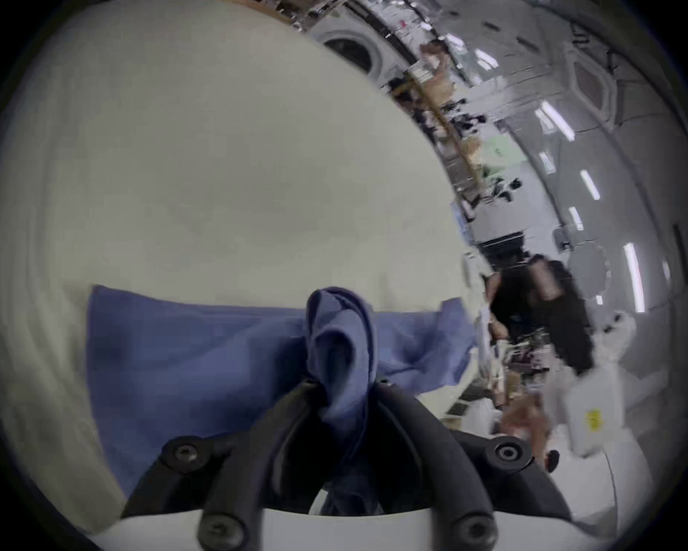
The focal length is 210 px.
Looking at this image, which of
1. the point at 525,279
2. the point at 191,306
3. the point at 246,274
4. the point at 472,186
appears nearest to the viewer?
the point at 191,306

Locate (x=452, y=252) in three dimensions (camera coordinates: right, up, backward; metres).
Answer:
(0.293, 0.063, -0.513)

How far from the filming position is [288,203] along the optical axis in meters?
0.165

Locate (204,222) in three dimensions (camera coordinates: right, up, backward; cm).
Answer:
(-8.9, 3.4, -11.2)

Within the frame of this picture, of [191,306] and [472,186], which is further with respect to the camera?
[472,186]

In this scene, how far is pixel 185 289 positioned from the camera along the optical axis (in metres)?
0.096

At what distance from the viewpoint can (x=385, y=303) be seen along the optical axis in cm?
22.2

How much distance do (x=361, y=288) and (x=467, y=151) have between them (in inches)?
102.90

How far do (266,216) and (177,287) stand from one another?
0.082 m

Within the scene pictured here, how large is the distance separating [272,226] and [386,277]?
14.2 centimetres

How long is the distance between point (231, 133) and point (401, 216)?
26.7 centimetres

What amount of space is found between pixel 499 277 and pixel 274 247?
141.1 centimetres

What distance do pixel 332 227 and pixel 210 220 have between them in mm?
110

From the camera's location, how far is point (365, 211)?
0.246 meters

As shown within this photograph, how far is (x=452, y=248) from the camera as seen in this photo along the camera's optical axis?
518 millimetres

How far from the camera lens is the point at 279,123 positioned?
0.596 ft

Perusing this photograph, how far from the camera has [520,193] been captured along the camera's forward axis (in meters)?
3.418

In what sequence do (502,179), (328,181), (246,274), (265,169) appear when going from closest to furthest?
(246,274) → (265,169) → (328,181) → (502,179)

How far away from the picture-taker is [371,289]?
21.2cm

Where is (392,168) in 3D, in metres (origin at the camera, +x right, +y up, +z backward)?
(0.094, 0.207, -0.365)

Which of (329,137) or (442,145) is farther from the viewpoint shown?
(442,145)

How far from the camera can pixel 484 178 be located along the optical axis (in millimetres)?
3142

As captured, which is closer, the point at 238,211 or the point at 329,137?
the point at 238,211
